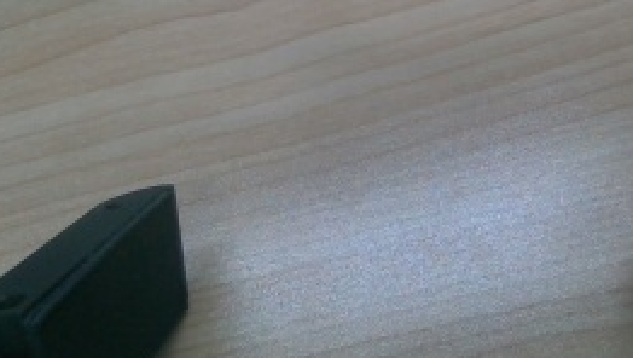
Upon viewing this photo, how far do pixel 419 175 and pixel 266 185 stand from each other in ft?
0.10

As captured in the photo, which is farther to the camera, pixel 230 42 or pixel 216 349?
pixel 230 42

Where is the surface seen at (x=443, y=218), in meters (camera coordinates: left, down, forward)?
(-0.026, 0.008, 0.104)

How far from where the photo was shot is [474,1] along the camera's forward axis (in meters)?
0.13

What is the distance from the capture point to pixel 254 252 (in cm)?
10.6

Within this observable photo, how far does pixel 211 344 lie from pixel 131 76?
66mm

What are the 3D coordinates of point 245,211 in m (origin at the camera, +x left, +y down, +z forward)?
(0.014, 0.007, 0.110)

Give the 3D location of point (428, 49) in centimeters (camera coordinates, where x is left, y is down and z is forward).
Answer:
(-2.7, -3.1, 12.4)

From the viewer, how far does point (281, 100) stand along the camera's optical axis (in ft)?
0.40

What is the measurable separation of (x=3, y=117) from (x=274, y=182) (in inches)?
2.55

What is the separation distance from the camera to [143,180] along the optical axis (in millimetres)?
115

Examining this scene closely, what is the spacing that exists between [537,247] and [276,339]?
0.05 metres

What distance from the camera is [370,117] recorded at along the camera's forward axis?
0.12m

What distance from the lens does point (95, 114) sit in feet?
0.41

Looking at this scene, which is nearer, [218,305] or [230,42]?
[218,305]

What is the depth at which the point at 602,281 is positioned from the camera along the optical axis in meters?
0.10

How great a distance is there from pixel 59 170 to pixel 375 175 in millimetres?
68

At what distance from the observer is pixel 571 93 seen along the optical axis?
0.374 ft

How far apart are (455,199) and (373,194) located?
17 millimetres

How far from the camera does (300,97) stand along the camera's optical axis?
4.76 inches
